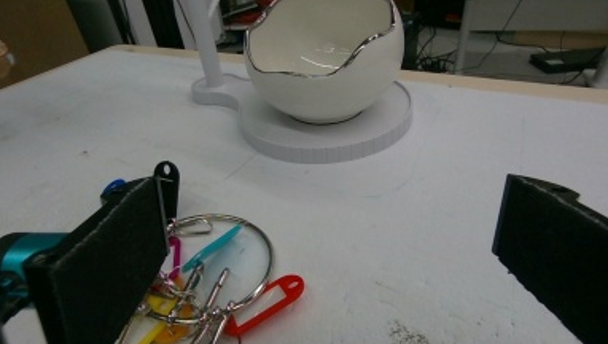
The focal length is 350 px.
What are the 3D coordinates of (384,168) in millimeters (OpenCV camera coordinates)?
(62, -3, 272)

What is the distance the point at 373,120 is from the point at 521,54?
2175mm

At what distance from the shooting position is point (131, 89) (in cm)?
45.3

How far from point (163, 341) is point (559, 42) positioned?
251.5 cm

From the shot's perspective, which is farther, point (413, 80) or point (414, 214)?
point (413, 80)

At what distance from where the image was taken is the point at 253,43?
11.73 inches

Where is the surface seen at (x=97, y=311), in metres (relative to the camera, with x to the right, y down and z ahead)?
(-0.037, 0.025, 0.060)

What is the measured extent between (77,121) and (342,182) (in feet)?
1.067

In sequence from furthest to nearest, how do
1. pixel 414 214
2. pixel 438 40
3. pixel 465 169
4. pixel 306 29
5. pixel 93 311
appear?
pixel 438 40
pixel 306 29
pixel 465 169
pixel 414 214
pixel 93 311

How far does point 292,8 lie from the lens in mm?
323

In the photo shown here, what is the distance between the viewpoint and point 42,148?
347mm

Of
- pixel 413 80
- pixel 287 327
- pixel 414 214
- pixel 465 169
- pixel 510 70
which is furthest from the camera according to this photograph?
pixel 510 70

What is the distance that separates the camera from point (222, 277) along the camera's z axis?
19.3 cm

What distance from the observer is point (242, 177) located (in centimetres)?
27.7

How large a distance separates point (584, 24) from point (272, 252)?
1.884 m

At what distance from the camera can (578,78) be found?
1.714 m

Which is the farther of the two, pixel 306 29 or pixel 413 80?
pixel 413 80

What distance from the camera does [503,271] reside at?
19.0cm

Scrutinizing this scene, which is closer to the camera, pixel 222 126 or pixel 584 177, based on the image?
pixel 584 177

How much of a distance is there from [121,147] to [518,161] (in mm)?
347

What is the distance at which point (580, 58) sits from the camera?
180.7 centimetres

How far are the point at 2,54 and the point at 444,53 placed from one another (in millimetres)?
2017

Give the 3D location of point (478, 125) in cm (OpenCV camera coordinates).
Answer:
(15.3, -4.1, 30.9)
